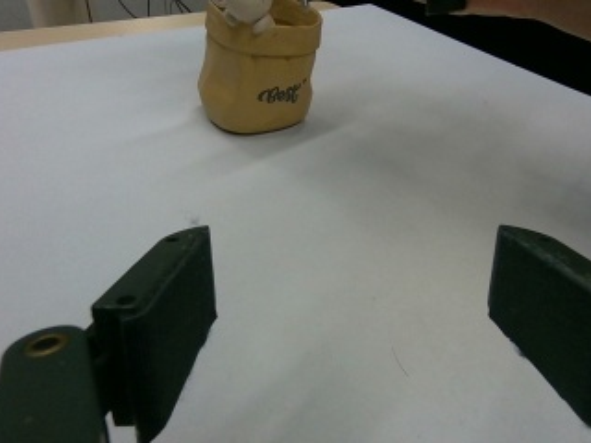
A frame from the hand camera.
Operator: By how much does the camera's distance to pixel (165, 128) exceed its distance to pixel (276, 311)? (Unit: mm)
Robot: The distance from the camera to pixel (165, 128) exceeds that to pixel (276, 311) by 102 mm.
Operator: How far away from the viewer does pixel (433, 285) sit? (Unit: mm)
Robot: The camera's distance to pixel (433, 285) comes out to 212 mm.
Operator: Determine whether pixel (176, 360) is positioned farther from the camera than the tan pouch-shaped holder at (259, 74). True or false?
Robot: False
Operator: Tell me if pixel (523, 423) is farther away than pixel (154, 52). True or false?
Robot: False
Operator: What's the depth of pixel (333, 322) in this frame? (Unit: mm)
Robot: Along the camera's viewing axis, pixel (333, 322) is 187 mm out.
